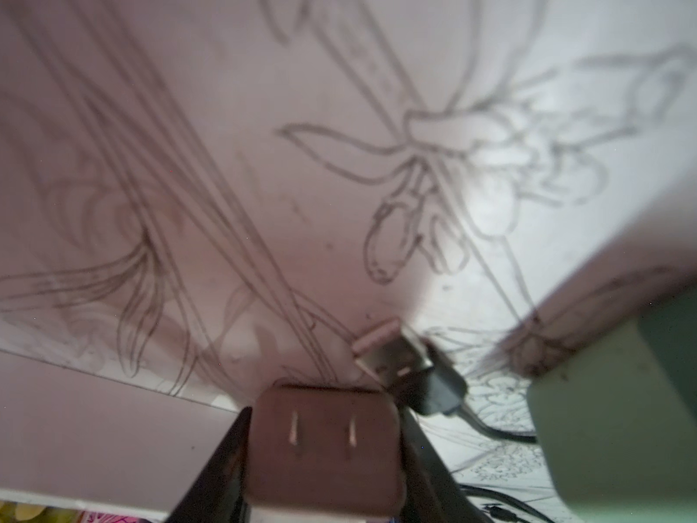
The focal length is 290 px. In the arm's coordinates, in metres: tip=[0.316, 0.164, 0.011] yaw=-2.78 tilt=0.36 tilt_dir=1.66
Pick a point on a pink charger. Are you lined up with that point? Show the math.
Pink charger: at (321, 448)
Spot straight below the gripper: (326, 403)
Gap right in the picture: about 0.000 m
Gap up in the picture: about 0.017 m, after correcting for the viewing angle (in raw pixels, the point is below the landing spot)
Picture right, in the arm's axes = (cos(yaw), sin(yaw)) = (cos(-2.78), sin(-2.78)) = (-0.935, -0.354)
Picture up, in the arm's axes = (-sin(yaw), cos(yaw)) = (0.354, -0.935)
Move = gap right * picture right + gap up * picture up = 0.000 * (-0.935, -0.354) + 0.017 * (0.354, -0.935) = (0.006, -0.016) m
New position = tip + move = (0.316, 0.164) + (0.006, -0.016) = (0.322, 0.148) m
Length of the move = sqrt(0.006^2 + (-0.016)^2) = 0.017 m
Lined up (within 0.02 m)? 0.017 < 0.02, so yes
